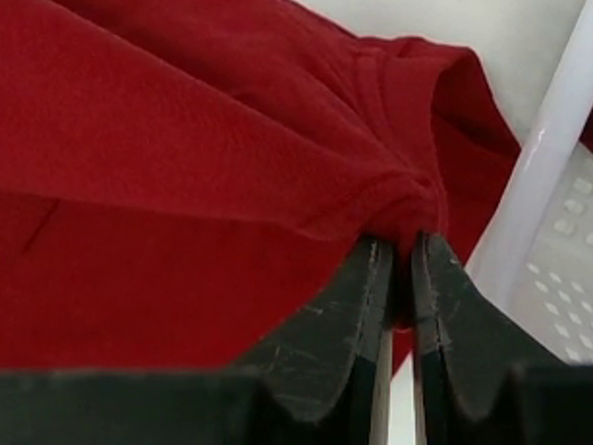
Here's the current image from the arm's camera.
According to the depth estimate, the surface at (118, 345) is 30.6 centimeters from the camera.
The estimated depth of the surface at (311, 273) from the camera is 29.8 centimeters.
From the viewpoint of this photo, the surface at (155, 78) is 17.0 centimeters away.
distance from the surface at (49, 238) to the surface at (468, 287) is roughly 22.4 centimeters
